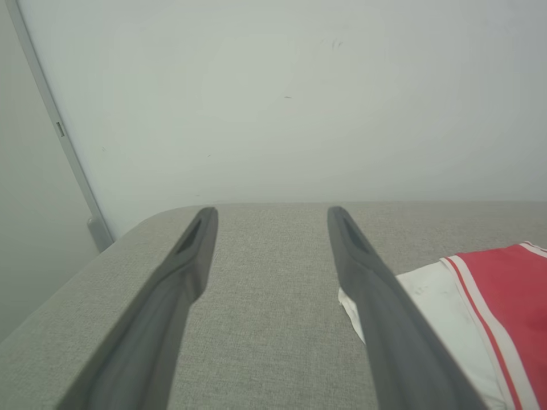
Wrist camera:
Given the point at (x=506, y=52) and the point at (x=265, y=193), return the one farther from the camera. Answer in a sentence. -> Depth comparison of the point at (x=506, y=52) and the point at (x=265, y=193): the farther is the point at (x=265, y=193).
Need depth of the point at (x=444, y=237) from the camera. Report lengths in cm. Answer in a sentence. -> Relative to the camera, the point at (x=444, y=237) sits at a depth of 33.8 centimeters.
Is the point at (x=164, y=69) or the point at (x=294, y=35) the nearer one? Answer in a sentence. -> Of the point at (x=294, y=35) and the point at (x=164, y=69), the one nearer the lens is the point at (x=294, y=35).
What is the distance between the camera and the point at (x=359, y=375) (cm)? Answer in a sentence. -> From the lens, the point at (x=359, y=375) is about 21.0 centimeters away.
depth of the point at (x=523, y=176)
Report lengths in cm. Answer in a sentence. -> The estimated depth of the point at (x=523, y=176) from the camera is 56.1 centimeters.
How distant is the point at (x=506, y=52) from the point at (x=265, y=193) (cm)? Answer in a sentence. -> From the point at (x=265, y=193) to the point at (x=506, y=52) it is 56.7 centimeters.
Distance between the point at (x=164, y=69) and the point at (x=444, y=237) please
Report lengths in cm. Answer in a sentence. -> The estimated distance from the point at (x=444, y=237) to the point at (x=164, y=69) is 63.9 centimeters.
